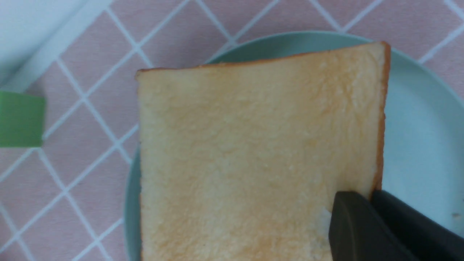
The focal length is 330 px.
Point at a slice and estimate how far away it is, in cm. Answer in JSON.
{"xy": [253, 152], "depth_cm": 11.6}
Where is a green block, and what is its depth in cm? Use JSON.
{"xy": [20, 117], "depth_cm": 19.8}
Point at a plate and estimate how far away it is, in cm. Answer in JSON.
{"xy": [417, 119], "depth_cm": 16.2}
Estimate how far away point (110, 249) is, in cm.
20.4
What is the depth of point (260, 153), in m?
0.12
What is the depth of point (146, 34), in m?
0.21
